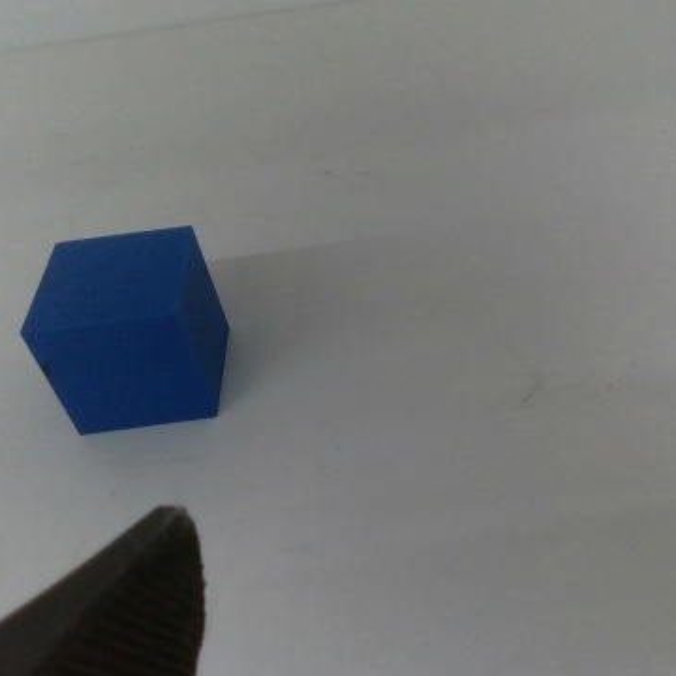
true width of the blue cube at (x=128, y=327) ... 0.08 m
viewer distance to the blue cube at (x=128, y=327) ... 0.28 m
